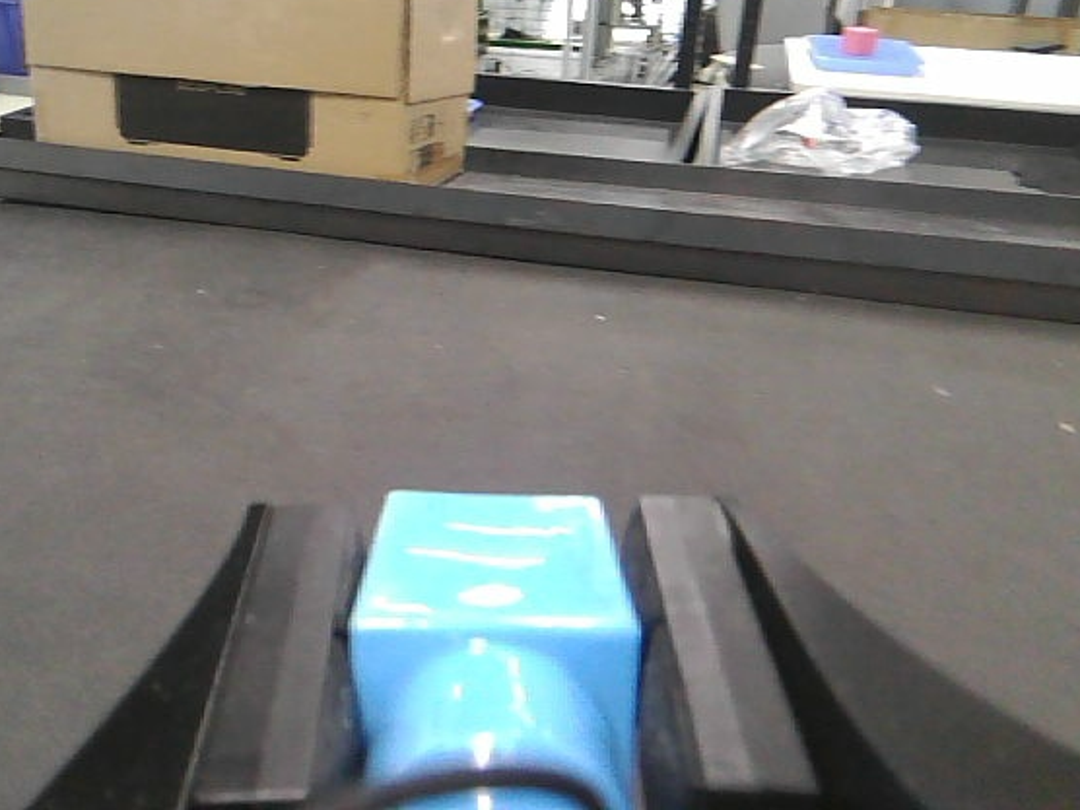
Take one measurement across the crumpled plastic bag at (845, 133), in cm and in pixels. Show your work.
Real span ≈ 28.9 cm
Opposite edges: (745, 125), (917, 139)
Apparent span = √((917 - 745)² + (139 - 125)²) = 173 px
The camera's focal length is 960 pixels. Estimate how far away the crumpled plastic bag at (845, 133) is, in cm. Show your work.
Distance from the camera = focal length × real span / apparent span = 960 × 28.9 / 173 = 160.4 cm
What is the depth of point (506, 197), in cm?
102.1
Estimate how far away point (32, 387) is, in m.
0.795
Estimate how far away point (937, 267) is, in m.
0.946
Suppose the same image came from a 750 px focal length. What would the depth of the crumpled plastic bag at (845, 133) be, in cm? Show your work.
Distance from the camera = focal length × real span / apparent span = 750 × 28.9 / 173 = 125.3 cm
